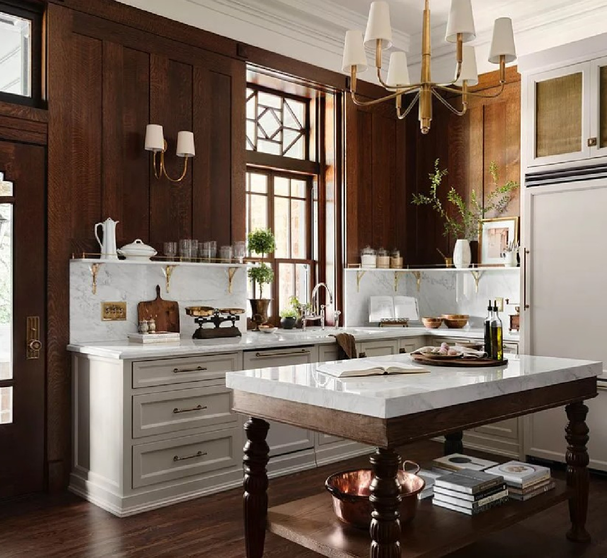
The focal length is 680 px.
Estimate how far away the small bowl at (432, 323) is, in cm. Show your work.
Edges: (421, 321), (442, 321)
Physical span ≈ 18.1 cm
Apparent span = 442 - 421 = 21 px
Depth = focal length · physical span / apparent span = 680 · 18.1 / 21 = 586.1 cm
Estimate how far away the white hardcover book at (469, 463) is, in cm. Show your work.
Edges: (433, 462), (498, 463)
Physical span ≈ 33.6 cm
Apparent span = √((498 - 433)² + (463 - 462)²) = 65 px
Depth = focal length · physical span / apparent span = 680 · 33.6 / 65 = 351.5 cm
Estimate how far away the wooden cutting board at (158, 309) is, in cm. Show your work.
Edges: (158, 285), (158, 332)
Physical span ≈ 33.6 cm
Apparent span = 332 - 285 = 47 px
Depth = focal length · physical span / apparent span = 680 · 33.6 / 47 = 486.1 cm
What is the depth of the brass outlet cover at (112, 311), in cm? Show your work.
Edges: (101, 311), (126, 311)
Physical span ≈ 17.4 cm
Apparent span = 126 - 101 = 25 px
Depth = focal length · physical span / apparent span = 680 · 17.4 / 25 = 473.3 cm
